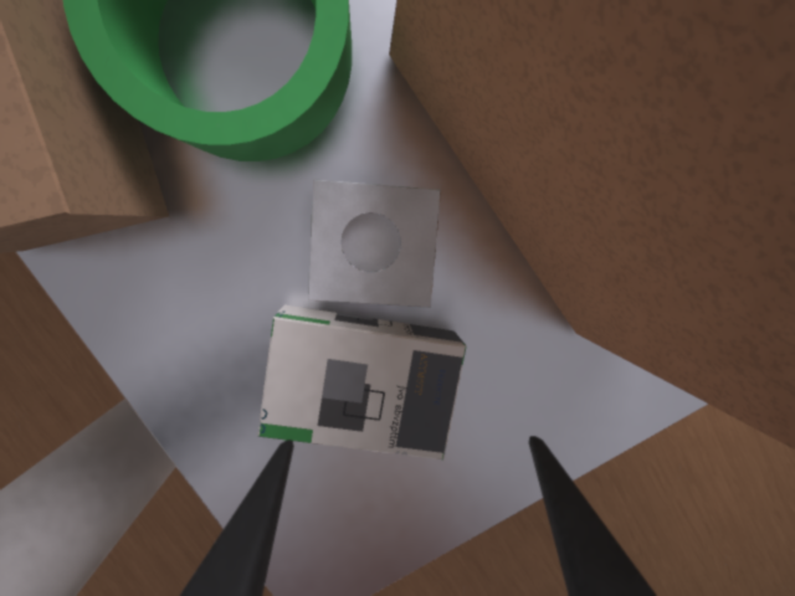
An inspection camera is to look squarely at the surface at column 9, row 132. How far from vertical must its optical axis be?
0°

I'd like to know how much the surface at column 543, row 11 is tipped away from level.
90°

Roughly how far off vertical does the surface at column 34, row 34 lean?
0°

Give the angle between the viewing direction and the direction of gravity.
10°

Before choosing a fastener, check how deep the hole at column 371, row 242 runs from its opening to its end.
4 millimeters

